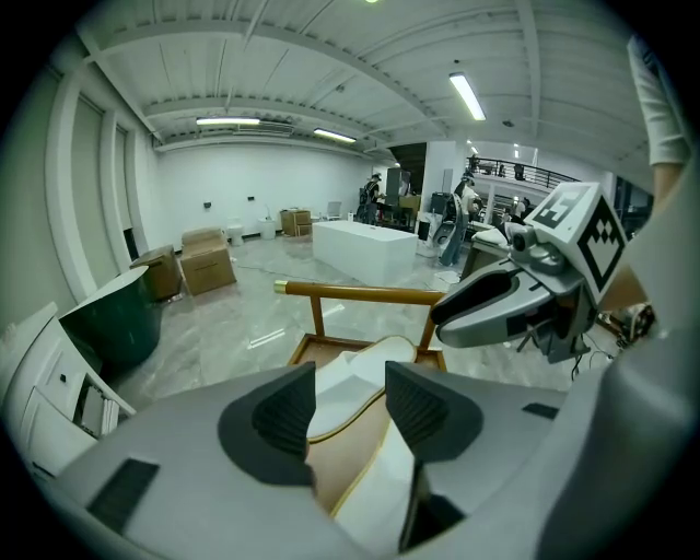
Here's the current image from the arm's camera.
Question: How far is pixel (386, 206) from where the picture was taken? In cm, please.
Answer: 433 cm.

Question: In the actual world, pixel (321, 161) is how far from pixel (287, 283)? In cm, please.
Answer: 538 cm.

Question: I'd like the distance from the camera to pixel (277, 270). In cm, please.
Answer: 219 cm.

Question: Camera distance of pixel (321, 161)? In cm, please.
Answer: 424 cm.

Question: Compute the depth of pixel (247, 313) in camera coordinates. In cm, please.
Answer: 136 cm.

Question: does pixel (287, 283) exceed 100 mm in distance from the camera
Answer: Yes.

